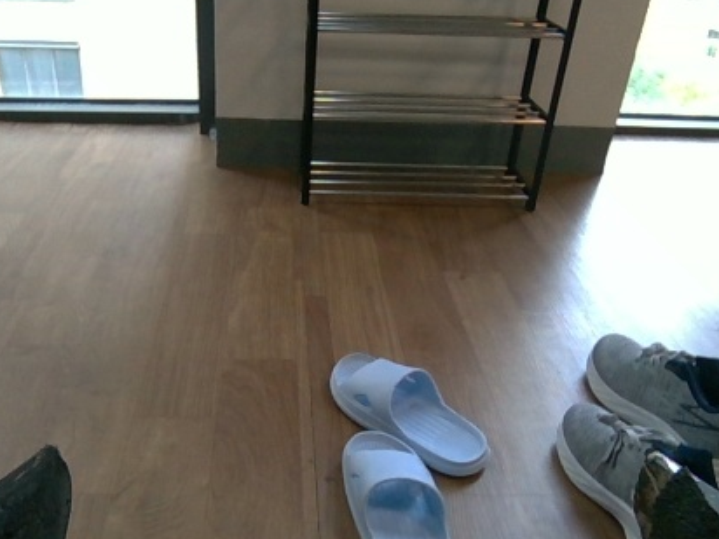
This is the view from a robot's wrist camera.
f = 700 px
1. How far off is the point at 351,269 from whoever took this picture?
47.9 in.
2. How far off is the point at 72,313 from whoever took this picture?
41.3 in.
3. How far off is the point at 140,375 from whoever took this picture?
35.9 in.
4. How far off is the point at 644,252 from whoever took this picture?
53.4 in.
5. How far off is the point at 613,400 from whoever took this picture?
36.2 in.
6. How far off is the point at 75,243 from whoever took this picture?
49.5 in.
